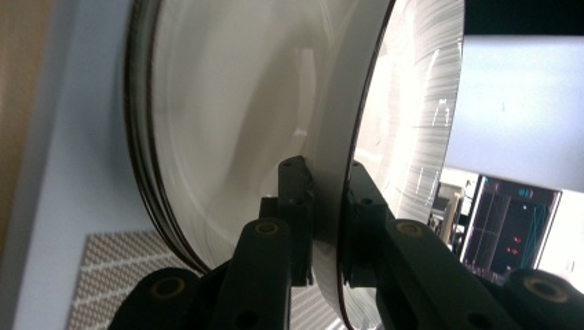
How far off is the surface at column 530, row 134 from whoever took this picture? Approximately 161.4 cm
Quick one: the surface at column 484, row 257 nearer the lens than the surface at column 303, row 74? No
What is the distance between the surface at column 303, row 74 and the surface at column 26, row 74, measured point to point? Approximately 12.7 cm
